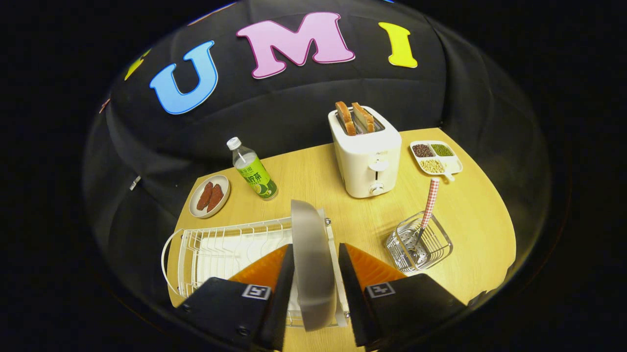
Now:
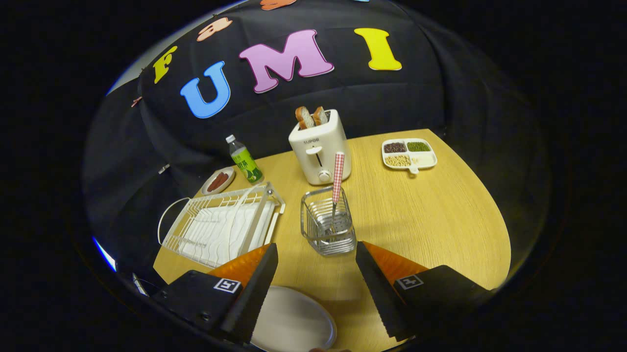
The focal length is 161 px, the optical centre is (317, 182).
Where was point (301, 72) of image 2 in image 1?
[316, 57]
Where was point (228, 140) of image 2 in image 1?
[231, 145]
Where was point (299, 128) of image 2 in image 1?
[346, 132]
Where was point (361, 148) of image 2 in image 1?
hidden
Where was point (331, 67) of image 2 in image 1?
[352, 56]
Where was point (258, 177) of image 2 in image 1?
[273, 191]
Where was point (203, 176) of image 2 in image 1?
[181, 185]
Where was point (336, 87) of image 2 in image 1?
[353, 78]
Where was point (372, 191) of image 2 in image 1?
[421, 202]
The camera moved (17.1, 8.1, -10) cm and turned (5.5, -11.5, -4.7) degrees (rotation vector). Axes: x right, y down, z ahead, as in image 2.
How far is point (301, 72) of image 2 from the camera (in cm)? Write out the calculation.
In image 1: (316, 57)
Lens distortion: too large to triangulate
Depth by eye ≈ 49.3 cm
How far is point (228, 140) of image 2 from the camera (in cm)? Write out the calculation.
In image 1: (231, 145)
Lens distortion: too large to triangulate
Depth by eye ≈ 43.1 cm
